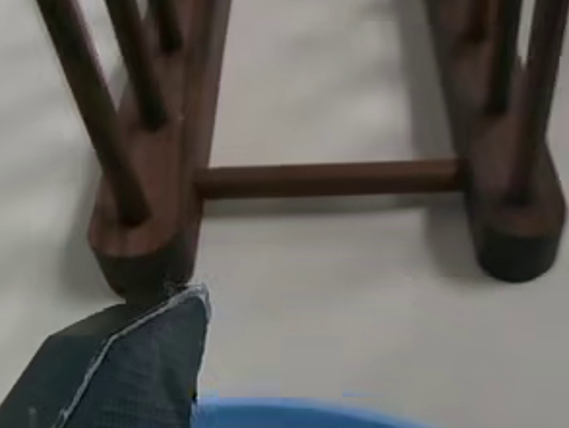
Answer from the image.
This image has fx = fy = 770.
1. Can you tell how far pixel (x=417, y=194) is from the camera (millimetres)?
228 mm
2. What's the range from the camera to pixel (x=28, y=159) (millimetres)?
259 mm
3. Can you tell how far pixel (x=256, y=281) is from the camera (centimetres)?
21.2 cm
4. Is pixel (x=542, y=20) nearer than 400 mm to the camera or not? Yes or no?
yes
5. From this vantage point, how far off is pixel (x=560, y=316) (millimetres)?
190 mm
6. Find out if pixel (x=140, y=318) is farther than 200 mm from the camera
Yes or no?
no
